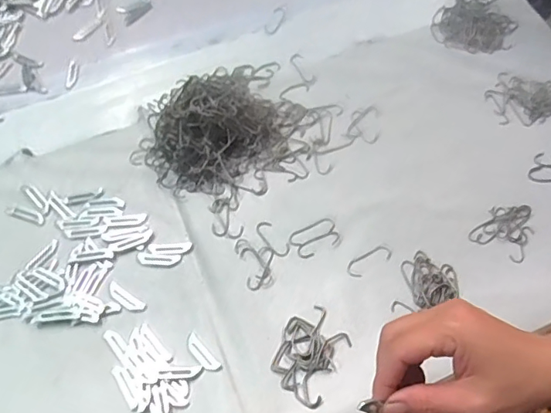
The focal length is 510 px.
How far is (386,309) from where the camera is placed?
0.43 meters

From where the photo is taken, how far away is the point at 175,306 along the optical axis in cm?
46.1

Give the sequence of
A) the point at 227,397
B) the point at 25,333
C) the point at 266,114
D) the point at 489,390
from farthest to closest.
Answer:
1. the point at 266,114
2. the point at 25,333
3. the point at 227,397
4. the point at 489,390

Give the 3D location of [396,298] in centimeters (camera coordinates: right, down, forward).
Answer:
(10.8, 8.2, 43.2)

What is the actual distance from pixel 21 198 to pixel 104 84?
0.516ft

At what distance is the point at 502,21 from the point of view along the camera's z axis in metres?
0.57

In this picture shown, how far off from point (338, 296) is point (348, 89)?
23.9cm

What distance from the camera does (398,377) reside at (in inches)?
11.13

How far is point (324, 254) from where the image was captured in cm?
46.3

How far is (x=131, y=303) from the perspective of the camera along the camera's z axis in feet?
1.54

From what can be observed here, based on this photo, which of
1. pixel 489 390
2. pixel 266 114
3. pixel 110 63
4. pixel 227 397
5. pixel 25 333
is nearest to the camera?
pixel 489 390

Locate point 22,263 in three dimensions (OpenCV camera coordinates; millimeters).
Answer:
(-225, 56, 508)

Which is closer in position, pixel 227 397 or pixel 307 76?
pixel 227 397

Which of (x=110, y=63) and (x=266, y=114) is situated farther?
(x=110, y=63)

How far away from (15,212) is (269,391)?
12.08 inches

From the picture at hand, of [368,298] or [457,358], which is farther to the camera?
[368,298]

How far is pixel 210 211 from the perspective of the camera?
1.663 ft

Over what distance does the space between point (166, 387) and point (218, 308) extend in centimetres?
7.7

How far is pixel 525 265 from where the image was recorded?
1.401 ft

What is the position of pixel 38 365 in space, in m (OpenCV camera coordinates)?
(-0.194, 0.136, 0.455)

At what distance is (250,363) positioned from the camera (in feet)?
1.38

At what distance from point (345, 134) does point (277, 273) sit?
16.7 centimetres

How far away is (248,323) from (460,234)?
8.28 inches
